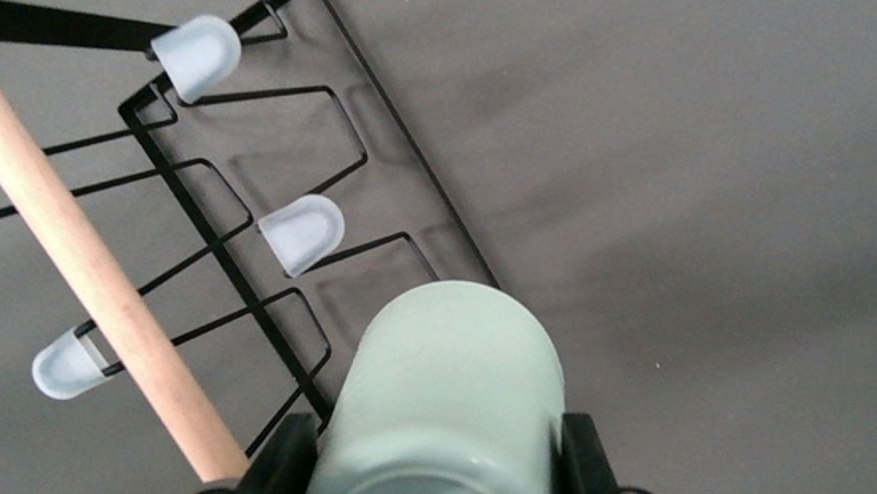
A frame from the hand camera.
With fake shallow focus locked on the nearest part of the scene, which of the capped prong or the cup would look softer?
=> The capped prong.
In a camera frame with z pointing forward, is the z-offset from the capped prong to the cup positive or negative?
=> Negative.
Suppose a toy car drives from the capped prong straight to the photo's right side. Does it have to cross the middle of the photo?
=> Yes.
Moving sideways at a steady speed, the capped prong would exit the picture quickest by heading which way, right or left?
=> Left.
